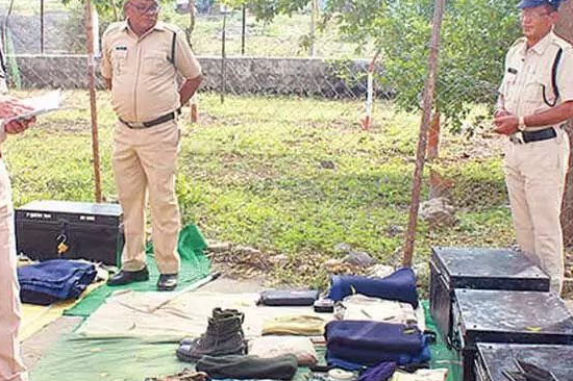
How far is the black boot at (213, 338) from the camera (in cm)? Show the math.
Edges: (176, 349), (248, 349)
Physical span ≈ 38.4 cm
Apparent span = 248 - 176 = 72 px
Focal length ≈ 960 px
Depth = focal length · physical span / apparent span = 960 · 38.4 / 72 = 512.0 cm
